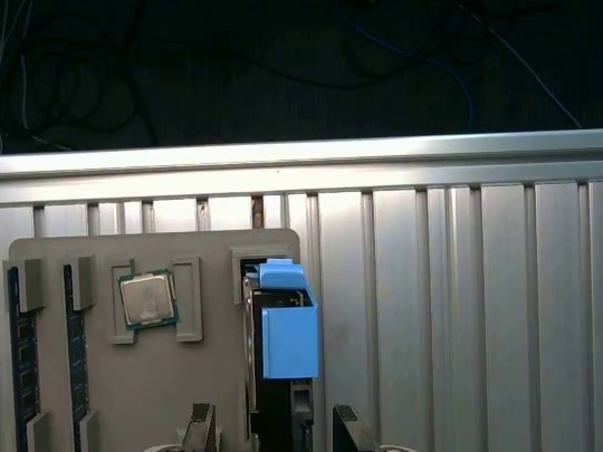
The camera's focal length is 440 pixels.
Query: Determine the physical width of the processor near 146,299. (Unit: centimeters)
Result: 3.7
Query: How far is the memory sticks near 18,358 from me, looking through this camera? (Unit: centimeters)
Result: 29.0
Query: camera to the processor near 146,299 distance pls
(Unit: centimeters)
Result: 30.1
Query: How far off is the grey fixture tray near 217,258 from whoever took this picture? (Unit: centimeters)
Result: 31.3
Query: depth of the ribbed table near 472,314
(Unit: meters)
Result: 0.322
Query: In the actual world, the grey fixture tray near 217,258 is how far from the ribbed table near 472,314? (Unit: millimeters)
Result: 192
